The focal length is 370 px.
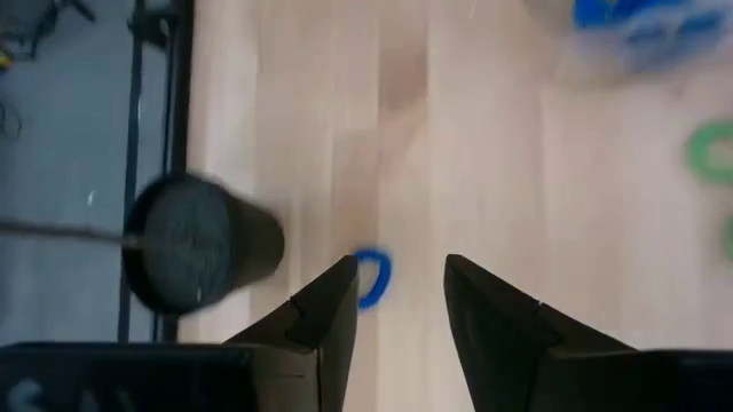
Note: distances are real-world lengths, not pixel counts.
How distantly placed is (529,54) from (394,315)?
248mm

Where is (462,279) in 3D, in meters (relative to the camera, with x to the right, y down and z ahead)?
(0.022, 0.017, 0.090)

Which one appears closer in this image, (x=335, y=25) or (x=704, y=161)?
(x=704, y=161)

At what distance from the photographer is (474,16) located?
1.064ft

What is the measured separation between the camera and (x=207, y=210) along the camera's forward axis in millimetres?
307

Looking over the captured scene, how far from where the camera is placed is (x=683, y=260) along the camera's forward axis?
254 millimetres

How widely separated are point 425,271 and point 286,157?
18.3 centimetres

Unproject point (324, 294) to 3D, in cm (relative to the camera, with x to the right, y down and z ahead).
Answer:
(-0.9, 1.8, 7.7)

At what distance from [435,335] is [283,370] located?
0.960 ft

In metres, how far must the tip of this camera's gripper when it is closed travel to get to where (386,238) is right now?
0.225

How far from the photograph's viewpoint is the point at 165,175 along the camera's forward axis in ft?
1.027

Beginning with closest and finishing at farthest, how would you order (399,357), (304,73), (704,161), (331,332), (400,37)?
(331,332)
(704,161)
(399,357)
(400,37)
(304,73)

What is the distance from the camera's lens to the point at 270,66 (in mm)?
402

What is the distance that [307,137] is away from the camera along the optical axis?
0.376 meters

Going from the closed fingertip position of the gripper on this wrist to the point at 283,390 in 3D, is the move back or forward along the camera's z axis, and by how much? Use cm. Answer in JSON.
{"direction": "back", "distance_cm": 7.0}

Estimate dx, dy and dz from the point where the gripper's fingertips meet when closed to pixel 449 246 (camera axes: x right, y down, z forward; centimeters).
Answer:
(5.7, 1.2, 20.4)

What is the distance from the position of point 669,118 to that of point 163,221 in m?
0.410

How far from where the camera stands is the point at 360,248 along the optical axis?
0.343m

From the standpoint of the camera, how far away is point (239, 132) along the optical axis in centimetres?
40.8

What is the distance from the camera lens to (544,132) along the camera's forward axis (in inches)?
11.62

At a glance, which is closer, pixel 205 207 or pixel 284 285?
pixel 205 207

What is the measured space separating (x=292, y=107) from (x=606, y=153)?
28.9 cm

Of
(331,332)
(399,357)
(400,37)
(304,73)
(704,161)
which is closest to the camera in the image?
(331,332)

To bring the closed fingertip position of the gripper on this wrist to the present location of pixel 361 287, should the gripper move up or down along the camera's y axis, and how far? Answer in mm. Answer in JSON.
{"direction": "down", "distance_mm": 52}

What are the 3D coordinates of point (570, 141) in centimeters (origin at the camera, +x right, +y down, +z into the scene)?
(15.7, -5.3, 28.7)

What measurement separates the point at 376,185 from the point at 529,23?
18.8 centimetres
